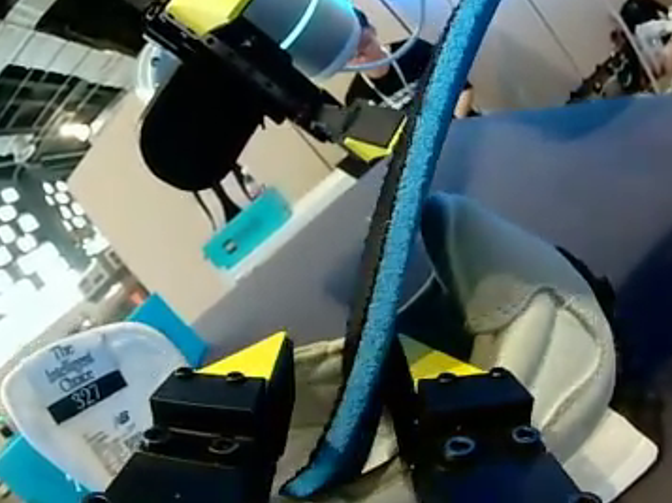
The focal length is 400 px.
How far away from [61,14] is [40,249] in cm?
358.7

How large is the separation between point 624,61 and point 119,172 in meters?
3.24

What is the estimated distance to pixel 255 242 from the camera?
1.71 meters

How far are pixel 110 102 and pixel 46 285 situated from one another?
10.294ft

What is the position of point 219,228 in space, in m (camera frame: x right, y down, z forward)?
(-0.524, -0.092, 1.740)

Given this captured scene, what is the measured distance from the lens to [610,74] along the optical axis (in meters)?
1.88

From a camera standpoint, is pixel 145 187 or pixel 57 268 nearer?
pixel 145 187

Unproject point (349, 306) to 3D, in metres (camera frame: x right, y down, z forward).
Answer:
(0.014, 0.059, 0.425)

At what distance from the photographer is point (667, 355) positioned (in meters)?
0.12

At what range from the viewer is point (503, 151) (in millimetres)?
432

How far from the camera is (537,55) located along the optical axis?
195.7 centimetres

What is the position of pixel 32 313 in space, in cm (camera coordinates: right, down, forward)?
(-461.9, 117.9, 479.2)

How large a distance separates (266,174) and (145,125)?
6.710 ft

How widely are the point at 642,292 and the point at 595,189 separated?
0.386 feet

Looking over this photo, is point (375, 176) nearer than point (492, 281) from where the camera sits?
No

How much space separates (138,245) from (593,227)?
273.6cm

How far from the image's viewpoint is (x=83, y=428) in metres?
0.12

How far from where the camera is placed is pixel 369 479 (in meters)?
0.10

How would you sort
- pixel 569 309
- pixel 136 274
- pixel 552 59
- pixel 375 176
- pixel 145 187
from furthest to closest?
pixel 136 274 → pixel 145 187 → pixel 552 59 → pixel 375 176 → pixel 569 309

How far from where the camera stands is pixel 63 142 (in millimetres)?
5466

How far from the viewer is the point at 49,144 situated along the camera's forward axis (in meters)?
5.38

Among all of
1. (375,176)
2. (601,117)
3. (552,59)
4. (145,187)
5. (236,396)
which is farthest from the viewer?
(145,187)

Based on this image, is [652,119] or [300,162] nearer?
[652,119]
